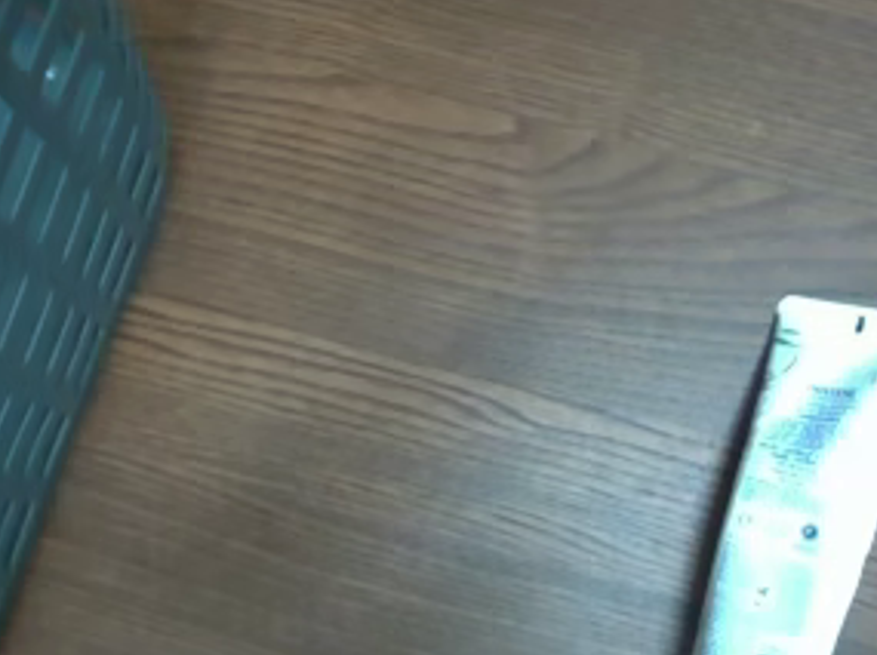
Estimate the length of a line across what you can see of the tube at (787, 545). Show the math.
Physical span ≈ 5.6 cm
Opposite edges: (724, 522), (859, 573)
Apparent span = √((859 − 724)² + (573 − 522)²) = 144 px
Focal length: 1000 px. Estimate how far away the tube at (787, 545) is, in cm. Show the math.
Distance = focal length × physical span / apparent span = 1000 × 5.6 / 144 = 38.9 cm
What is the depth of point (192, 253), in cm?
45.0
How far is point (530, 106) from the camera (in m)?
0.463
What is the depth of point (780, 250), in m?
0.455
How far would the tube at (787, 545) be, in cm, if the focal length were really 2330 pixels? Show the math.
Distance = focal length × physical span / apparent span = 2330 × 5.6 / 144 = 90.6 cm
